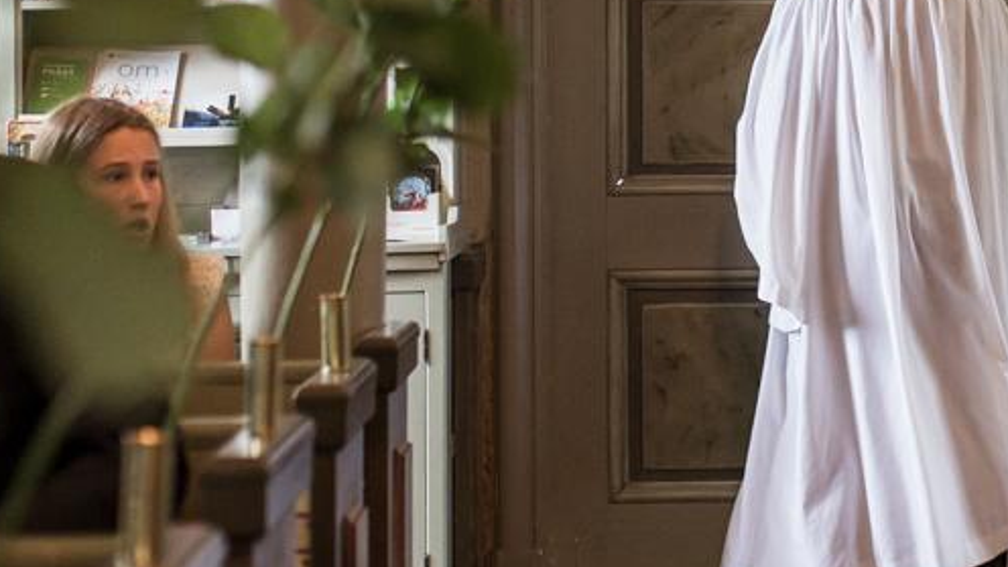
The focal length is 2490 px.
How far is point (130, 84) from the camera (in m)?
6.01
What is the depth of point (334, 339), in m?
3.25
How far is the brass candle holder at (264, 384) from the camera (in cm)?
266.8
